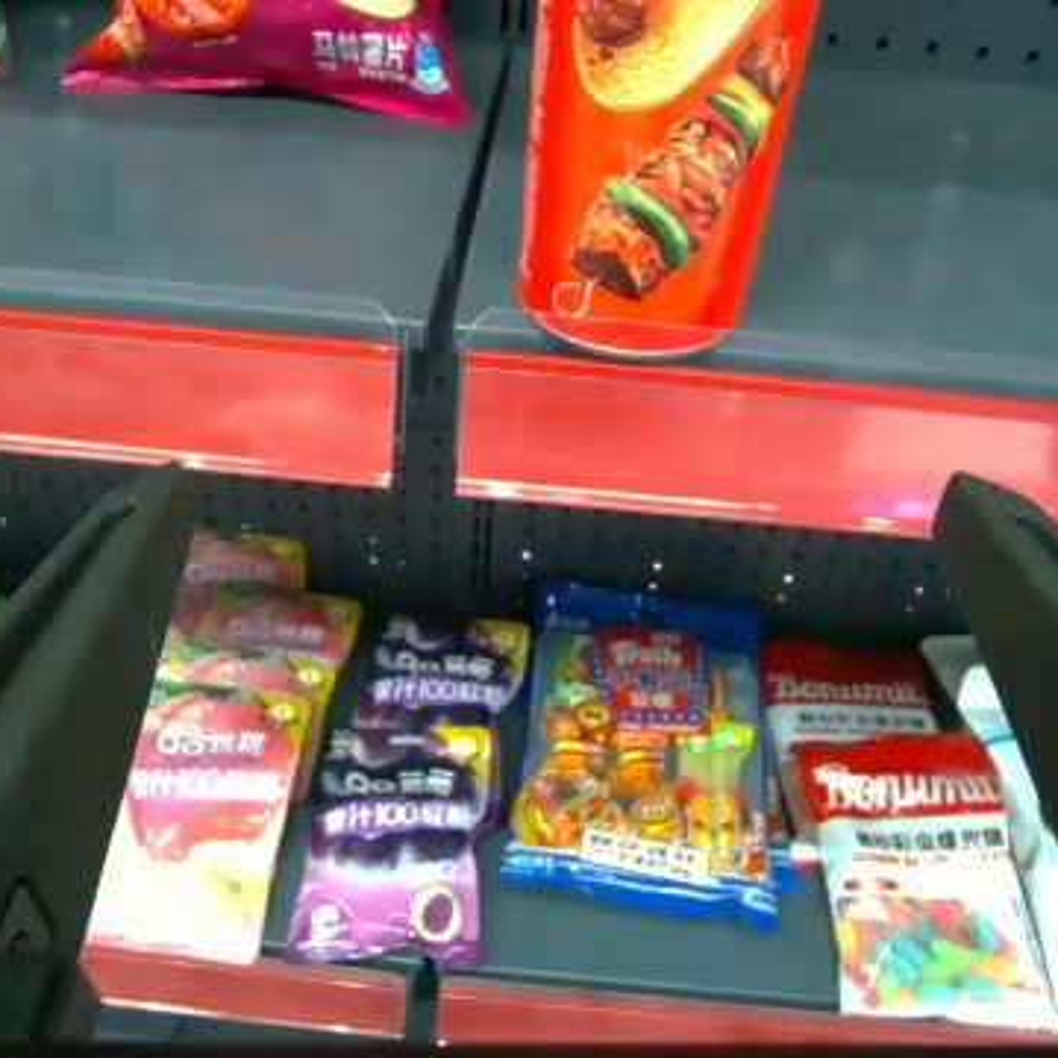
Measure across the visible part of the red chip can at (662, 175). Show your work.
Actual size ≈ 6.0 cm
Endpoints: (527, 167), (770, 182)
Size in pixels = √((770 − 527)² + (182 − 167)²) = 243 px
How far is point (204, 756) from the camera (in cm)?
57.5
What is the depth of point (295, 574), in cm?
72.1
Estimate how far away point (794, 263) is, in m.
0.305
